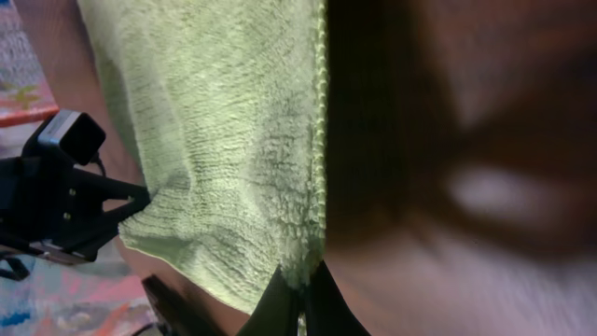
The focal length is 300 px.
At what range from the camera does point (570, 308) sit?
74mm

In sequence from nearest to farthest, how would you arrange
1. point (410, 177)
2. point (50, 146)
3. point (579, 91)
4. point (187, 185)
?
point (579, 91)
point (410, 177)
point (187, 185)
point (50, 146)

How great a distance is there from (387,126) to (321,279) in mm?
50

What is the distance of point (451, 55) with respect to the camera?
0.075 m

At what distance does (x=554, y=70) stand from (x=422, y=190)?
0.044 meters

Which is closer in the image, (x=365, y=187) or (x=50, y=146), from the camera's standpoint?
(x=365, y=187)

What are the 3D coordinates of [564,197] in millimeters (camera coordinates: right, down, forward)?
(61, 7, 68)

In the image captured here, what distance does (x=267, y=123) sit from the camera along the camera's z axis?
0.410 ft

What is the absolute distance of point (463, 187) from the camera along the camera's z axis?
84mm

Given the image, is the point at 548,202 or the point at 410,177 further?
the point at 410,177

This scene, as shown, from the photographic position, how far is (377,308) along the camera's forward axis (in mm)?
126

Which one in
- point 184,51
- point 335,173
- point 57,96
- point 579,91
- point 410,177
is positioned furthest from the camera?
point 57,96

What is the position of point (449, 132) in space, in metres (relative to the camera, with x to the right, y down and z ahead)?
(0.041, -0.009, 0.081)

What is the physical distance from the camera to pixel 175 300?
0.419m

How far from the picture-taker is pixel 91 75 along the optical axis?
0.356m

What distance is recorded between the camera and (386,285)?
0.117m

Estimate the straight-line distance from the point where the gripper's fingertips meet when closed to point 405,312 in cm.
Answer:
5.1

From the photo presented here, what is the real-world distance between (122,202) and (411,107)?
287 mm

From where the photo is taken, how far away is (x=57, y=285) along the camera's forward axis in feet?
2.984

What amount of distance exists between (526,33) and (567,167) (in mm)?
30

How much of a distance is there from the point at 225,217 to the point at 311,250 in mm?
87

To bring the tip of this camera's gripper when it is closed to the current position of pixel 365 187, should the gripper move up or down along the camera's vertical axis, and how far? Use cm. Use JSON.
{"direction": "up", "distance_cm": 2.7}

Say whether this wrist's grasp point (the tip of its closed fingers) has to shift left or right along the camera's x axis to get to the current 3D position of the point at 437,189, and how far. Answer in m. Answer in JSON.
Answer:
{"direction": "right", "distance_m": 0.042}

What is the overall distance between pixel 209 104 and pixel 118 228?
165mm

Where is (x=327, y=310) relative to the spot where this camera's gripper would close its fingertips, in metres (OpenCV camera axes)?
(0.007, -0.006, -0.035)

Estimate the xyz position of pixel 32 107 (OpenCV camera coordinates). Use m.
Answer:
(-0.767, -0.171, 0.872)
